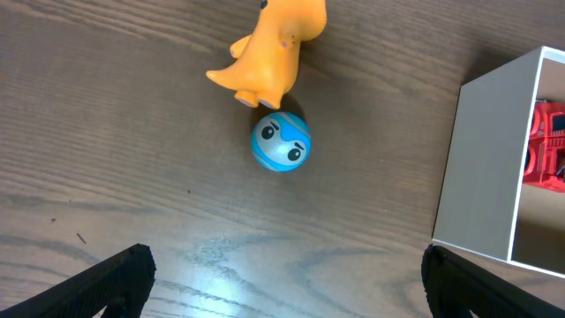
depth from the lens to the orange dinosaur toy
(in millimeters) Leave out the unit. 263
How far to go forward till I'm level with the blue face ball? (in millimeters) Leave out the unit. 165
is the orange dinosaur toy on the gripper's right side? nope
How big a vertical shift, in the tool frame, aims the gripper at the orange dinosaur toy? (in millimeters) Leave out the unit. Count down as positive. -25
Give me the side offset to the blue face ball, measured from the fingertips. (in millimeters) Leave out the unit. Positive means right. -3
